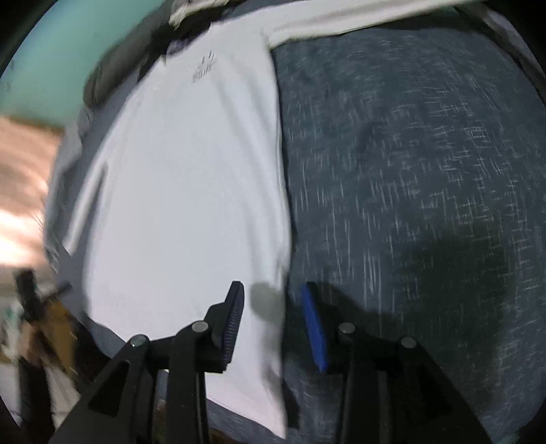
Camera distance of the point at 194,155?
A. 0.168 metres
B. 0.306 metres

A.

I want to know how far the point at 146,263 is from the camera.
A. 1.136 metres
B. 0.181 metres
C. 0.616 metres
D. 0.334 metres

B.

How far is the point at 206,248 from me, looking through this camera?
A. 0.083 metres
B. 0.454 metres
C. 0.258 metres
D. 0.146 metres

D.

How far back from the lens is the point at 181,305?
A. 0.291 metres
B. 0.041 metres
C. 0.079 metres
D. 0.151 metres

D.

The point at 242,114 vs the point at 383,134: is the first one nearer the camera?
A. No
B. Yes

A.

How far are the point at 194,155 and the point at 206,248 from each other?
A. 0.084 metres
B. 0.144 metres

A.

